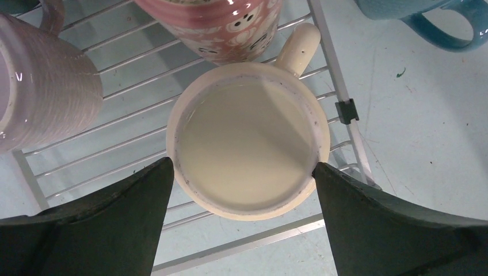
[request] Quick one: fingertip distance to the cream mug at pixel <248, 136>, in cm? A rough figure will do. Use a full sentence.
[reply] The cream mug at pixel <248, 136> is located 2 cm from the end effector's fingertips.
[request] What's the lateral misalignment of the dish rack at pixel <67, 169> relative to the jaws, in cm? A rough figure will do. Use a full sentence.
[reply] I need to move sideways to line up with the dish rack at pixel <67, 169>, and the move is 21 cm left.
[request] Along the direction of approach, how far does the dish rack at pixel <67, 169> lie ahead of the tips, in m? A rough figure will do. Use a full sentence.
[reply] In the gripper's forward direction, the gap from the tips to the dish rack at pixel <67, 169> measures 0.08 m.
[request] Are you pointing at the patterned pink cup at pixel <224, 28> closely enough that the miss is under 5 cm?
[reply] No
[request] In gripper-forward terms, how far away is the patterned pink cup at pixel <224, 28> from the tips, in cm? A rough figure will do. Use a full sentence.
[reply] Only counting the approach direction, the patterned pink cup at pixel <224, 28> is forward of the fingertip plane by 4 cm.
